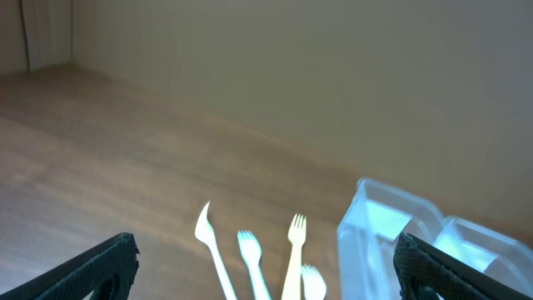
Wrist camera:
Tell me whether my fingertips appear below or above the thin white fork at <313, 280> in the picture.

above

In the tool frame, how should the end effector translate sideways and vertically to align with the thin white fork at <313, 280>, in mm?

59mm right, 222mm down

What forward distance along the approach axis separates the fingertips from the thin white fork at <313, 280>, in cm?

16.1cm

